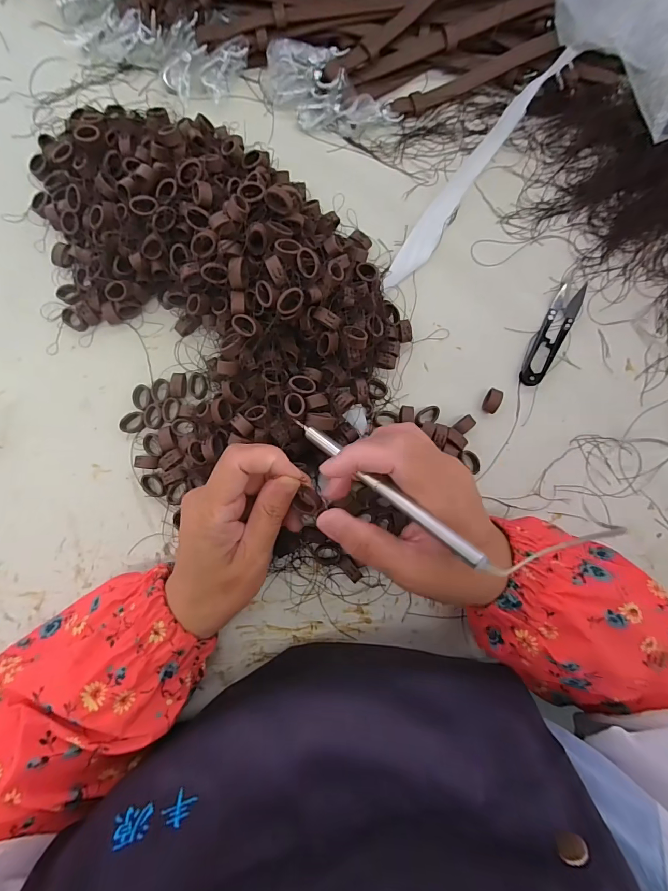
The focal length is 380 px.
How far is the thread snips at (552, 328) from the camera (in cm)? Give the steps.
Edge pixels: (584, 284), (530, 387)
Physical size ≈ 10.0 cm
Apparent size = √((584 − 530)² + (387 − 284)²) = 116 px
Distance from the camera = focal length × physical size / apparent size = 380 × 10.0 / 116 = 32.8 cm
